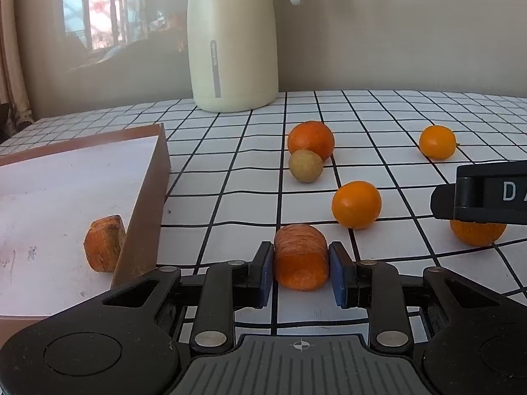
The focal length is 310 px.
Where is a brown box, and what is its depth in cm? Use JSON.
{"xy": [144, 195], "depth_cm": 16.7}
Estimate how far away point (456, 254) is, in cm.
17.0
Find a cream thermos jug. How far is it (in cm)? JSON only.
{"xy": [233, 25], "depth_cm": 36.8}
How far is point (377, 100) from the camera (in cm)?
46.3
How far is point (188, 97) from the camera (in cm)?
54.4
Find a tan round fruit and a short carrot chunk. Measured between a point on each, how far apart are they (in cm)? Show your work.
Tan round fruit: at (305, 165), depth ≈ 24.0 cm
Short carrot chunk: at (300, 255), depth ≈ 13.5 cm
Gap in the image plane ≈ 4.3 cm
Depth gap = 24.0 - 13.5 = 10.5 cm
Distance = √(gap in the image plane² + depth gap²) = √(4.3² + 10.5²) = 11.3 cm
